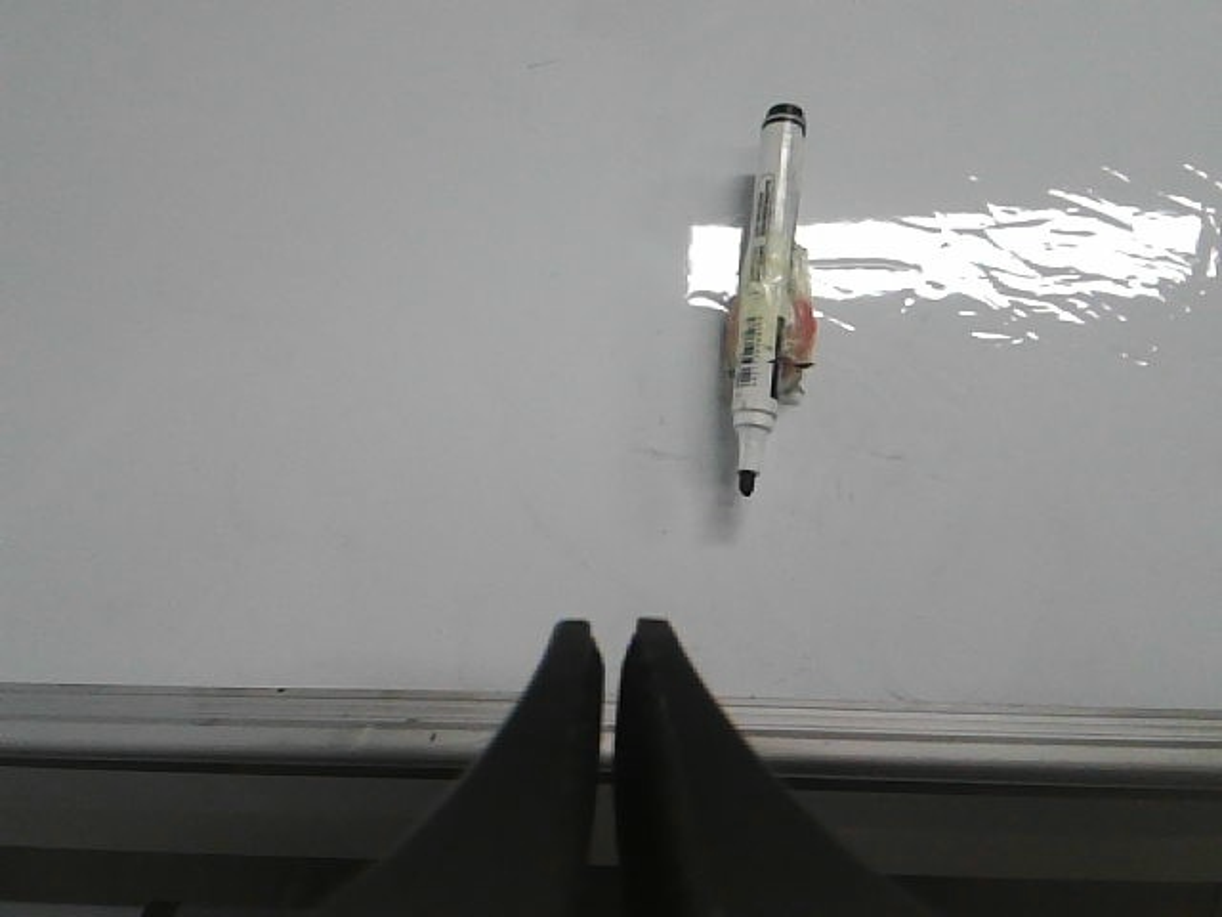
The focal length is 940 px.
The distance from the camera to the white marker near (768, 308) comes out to 300 mm.
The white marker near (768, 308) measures 16 mm across.
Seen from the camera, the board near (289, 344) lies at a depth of 325 mm.
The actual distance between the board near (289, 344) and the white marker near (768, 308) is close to 163 mm.
